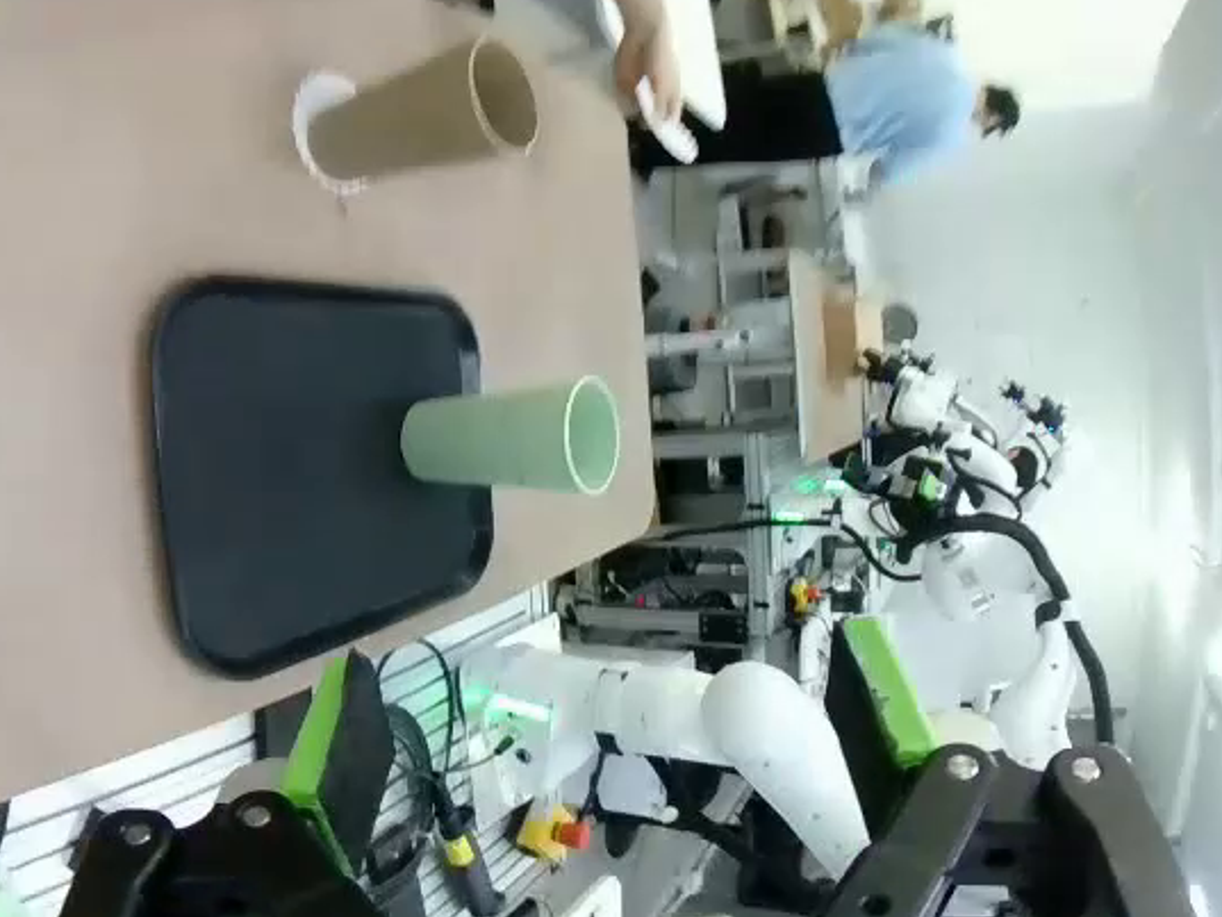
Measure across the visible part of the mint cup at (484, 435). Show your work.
Real size ≈ 17.3 cm
Endpoints: (401, 435), (617, 435)
Apparent size = 617 - 401 = 216 px
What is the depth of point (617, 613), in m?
2.72
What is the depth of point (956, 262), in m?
4.86
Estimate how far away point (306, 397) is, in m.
0.57
